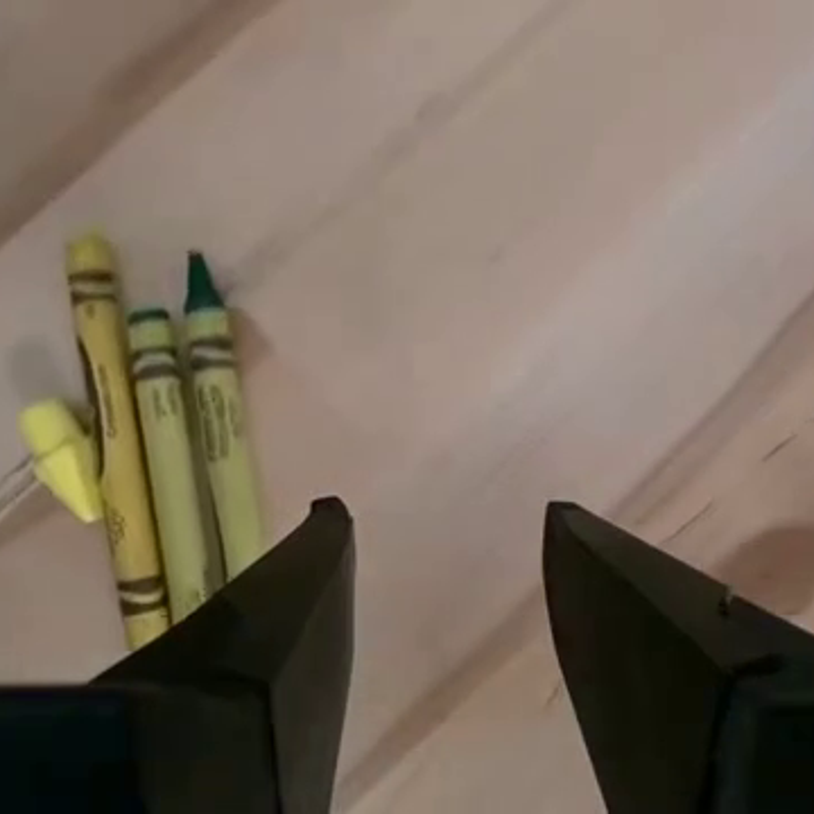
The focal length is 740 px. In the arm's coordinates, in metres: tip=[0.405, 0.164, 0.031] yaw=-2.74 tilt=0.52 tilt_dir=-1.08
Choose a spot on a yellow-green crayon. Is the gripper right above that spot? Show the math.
Yellow-green crayon: at (89, 252)
Spot straight below the gripper: (454, 528)
Error right in the image: about -0.072 m
Error up in the image: about 0.055 m
Image right, in the arm's axes = (cos(yaw), sin(yaw)) = (cos(-2.74), sin(-2.74)) = (-0.920, -0.391)
Image up, in the arm's axes = (-sin(yaw), cos(yaw)) = (0.391, -0.920)
Move = error right * image right + error up * image up = -0.072 * (-0.920, -0.391) + 0.055 * (0.391, -0.920) = (0.088, -0.022) m
Goal = tip + move = (0.405, 0.164) + (0.088, -0.022) = (0.493, 0.142) m
Distance to move = sqrt(0.088^2 + (-0.022)^2) = 0.091 m
Lined up (within 0.02 m)? 0.091 >= 0.02, so no
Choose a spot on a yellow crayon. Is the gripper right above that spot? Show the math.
Yellow crayon: at (148, 324)
Spot straight below the gripper: (454, 528)
Error right in the image: about -0.060 m
Error up in the image: about 0.040 m
Image right, in the arm's axes = (cos(yaw), sin(yaw)) = (cos(-2.74), sin(-2.74)) = (-0.920, -0.391)
Image up, in the arm's axes = (-sin(yaw), cos(yaw)) = (0.391, -0.920)
Move = error right * image right + error up * image up = -0.060 * (-0.920, -0.391) + 0.040 * (0.391, -0.920) = (0.071, -0.013) m
Goal = tip + move = (0.405, 0.164) + (0.071, -0.013) = (0.476, 0.151) m
Distance to move = sqrt(0.071^2 + (-0.013)^2) = 0.072 m
Lined up (within 0.02 m)? 0.072 >= 0.02, so no
